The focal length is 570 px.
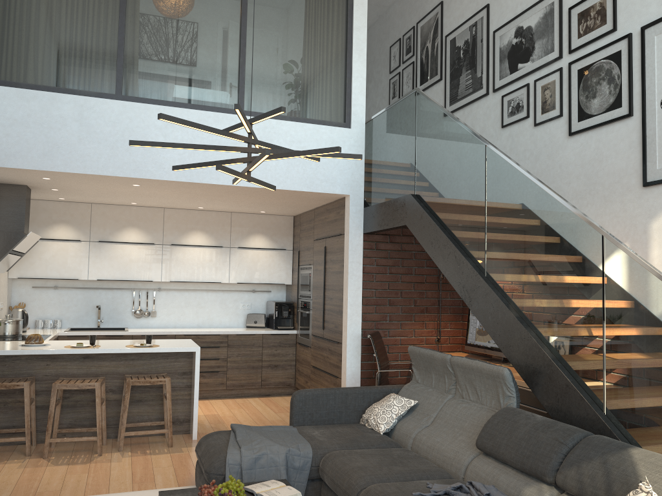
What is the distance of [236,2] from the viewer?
5.71 metres

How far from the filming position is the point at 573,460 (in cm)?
268

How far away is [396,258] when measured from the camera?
611cm

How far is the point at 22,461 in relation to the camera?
4565 millimetres

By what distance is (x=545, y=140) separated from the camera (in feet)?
17.0

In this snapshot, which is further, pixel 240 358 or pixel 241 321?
pixel 241 321

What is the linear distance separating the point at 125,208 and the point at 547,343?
18.1 feet

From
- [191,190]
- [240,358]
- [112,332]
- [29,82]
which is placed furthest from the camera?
[240,358]

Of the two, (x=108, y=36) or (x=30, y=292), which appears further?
(x=30, y=292)

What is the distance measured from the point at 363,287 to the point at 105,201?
3305 mm

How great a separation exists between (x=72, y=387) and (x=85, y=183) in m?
2.01

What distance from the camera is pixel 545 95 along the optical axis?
205 inches

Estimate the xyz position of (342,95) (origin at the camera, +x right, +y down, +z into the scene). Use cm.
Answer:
(12, -161, 604)

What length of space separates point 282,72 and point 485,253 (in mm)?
3019

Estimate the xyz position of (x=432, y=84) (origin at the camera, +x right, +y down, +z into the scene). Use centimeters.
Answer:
(127, -204, 713)

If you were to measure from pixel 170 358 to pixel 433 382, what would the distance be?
2.59 meters

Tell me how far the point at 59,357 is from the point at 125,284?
2334mm

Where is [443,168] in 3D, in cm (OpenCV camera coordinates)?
(90, -64, 460)

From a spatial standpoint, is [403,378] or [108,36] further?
[403,378]

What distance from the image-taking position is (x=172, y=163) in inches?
211

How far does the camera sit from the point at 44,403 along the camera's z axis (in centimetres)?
510

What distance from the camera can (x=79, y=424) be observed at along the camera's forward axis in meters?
5.18

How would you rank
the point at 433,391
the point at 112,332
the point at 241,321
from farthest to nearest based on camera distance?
1. the point at 241,321
2. the point at 112,332
3. the point at 433,391
